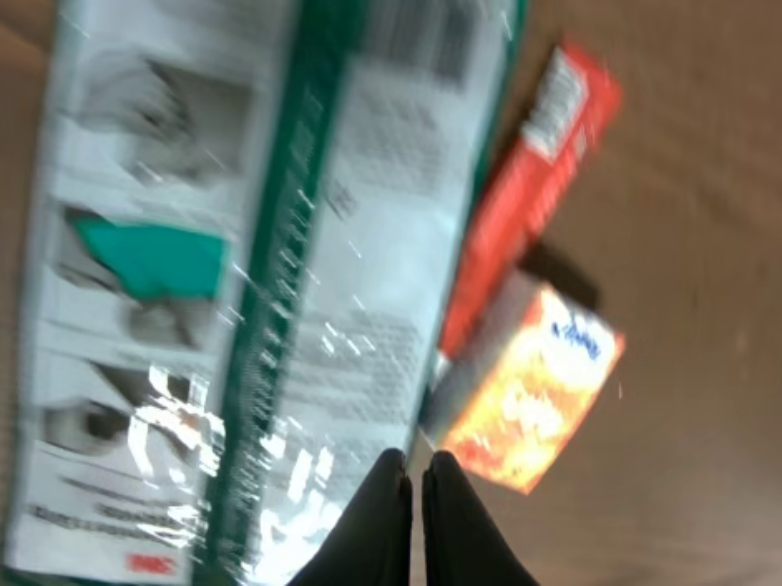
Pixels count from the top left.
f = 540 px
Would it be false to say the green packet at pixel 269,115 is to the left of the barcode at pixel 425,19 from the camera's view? no
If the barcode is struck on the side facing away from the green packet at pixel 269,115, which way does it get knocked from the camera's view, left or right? left
